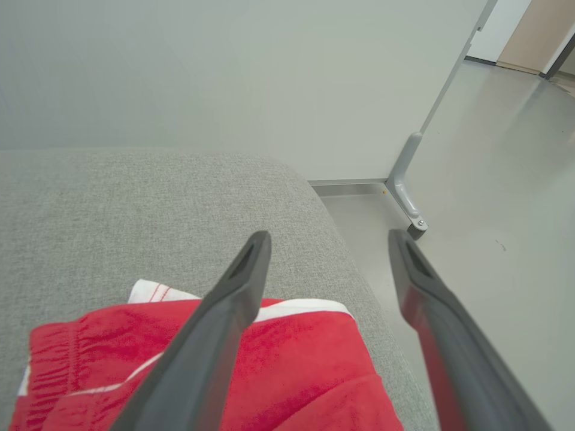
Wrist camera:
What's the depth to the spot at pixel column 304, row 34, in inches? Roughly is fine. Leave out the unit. 21
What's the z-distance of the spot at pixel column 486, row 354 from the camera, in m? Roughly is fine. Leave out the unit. 0.06
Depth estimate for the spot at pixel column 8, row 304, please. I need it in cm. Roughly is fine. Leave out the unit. 18
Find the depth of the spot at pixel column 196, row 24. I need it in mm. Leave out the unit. 478
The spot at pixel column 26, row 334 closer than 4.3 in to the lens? no
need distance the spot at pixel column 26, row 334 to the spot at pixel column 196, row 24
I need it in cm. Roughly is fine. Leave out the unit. 48
